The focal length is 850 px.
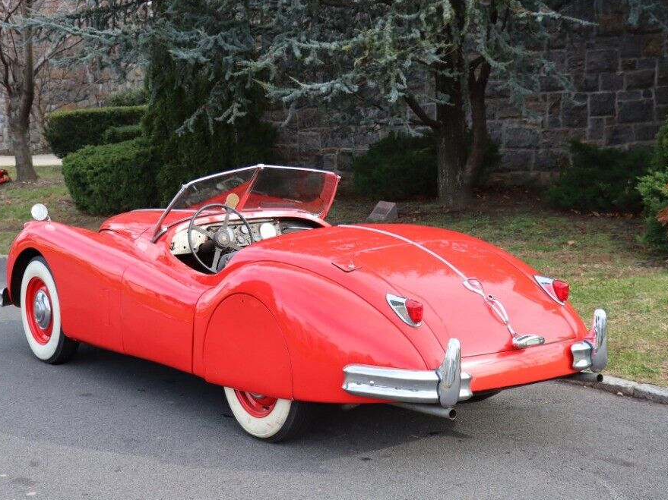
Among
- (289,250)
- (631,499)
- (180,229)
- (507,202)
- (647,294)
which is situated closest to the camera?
(631,499)

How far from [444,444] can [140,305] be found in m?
1.92

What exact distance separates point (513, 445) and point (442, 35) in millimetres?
5820

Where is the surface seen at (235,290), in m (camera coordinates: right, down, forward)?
(-0.51, 0.21, 4.39)

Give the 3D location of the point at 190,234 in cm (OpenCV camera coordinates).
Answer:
(-89, -10, 523)

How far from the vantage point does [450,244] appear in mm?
4780

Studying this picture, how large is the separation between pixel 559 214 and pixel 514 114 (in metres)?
2.43

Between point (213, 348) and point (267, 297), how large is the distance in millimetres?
473

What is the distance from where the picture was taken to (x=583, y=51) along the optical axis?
1244cm

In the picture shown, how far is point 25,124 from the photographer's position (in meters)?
17.1

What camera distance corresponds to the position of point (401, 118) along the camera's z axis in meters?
9.08

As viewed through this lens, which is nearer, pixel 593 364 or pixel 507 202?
pixel 593 364

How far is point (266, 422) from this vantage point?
4378 millimetres

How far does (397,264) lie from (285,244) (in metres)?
0.65

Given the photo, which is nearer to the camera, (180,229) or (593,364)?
(593,364)

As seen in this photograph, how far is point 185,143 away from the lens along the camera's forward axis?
13.7 m

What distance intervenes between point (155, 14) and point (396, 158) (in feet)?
13.7

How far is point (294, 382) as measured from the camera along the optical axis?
408 centimetres

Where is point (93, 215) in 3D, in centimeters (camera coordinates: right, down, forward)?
(-405, -59, 1429)

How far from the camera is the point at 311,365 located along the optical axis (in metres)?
4.01

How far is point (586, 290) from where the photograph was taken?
7396 millimetres

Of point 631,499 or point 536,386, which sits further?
point 536,386

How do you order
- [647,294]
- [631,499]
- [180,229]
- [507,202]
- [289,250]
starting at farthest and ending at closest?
1. [507,202]
2. [647,294]
3. [180,229]
4. [289,250]
5. [631,499]
